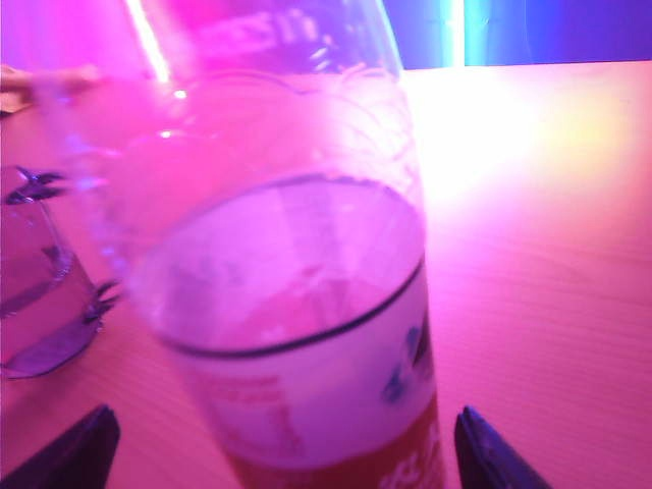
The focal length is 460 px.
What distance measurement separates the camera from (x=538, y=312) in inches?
9.58

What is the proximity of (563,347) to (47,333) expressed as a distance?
0.271m

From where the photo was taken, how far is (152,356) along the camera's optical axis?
0.269m

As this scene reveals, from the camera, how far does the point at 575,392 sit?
20.3 centimetres

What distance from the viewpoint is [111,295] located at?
318mm

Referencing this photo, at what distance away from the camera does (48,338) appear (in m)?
0.259

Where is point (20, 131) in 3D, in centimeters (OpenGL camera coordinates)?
(-49.2, 17.6, -73.6)

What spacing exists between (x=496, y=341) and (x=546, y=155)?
0.677ft

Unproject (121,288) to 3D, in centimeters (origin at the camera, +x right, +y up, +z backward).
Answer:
(-14.8, -3.2, -32.8)

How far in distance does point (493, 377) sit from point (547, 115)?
0.310 metres

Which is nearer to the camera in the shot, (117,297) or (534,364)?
(534,364)

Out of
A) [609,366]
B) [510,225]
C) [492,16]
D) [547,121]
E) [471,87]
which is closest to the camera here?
[609,366]

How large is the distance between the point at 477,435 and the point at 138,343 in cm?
23.7

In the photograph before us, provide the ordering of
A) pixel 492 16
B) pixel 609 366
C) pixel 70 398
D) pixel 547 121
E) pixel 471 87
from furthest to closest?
pixel 492 16 → pixel 471 87 → pixel 547 121 → pixel 70 398 → pixel 609 366

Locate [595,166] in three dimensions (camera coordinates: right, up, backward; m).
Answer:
(0.197, 0.057, -0.348)

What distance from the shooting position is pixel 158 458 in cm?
21.3

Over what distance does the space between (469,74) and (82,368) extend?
510 millimetres

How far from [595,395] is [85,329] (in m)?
0.271

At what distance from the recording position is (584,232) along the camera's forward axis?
288 millimetres

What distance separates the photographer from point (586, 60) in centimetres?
154.3

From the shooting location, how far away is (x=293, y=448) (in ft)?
0.316

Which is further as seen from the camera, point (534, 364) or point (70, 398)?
point (70, 398)

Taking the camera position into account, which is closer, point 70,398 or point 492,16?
point 70,398
